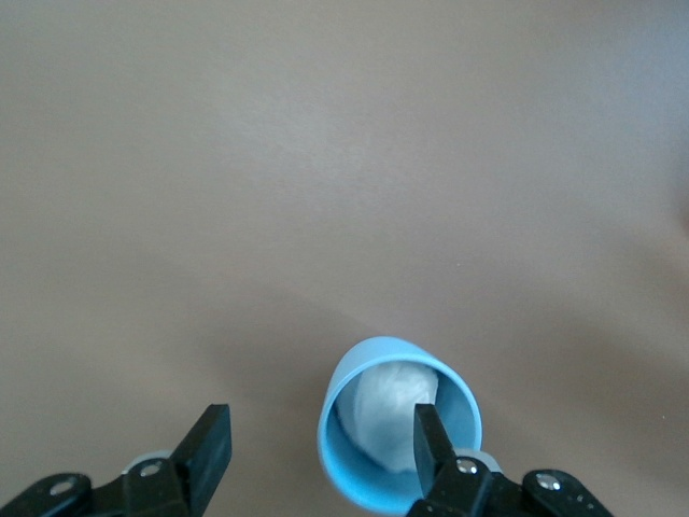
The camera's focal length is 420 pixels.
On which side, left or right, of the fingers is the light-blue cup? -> Right
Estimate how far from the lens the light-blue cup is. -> 214 millimetres
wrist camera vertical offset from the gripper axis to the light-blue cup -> Down 59 millimetres
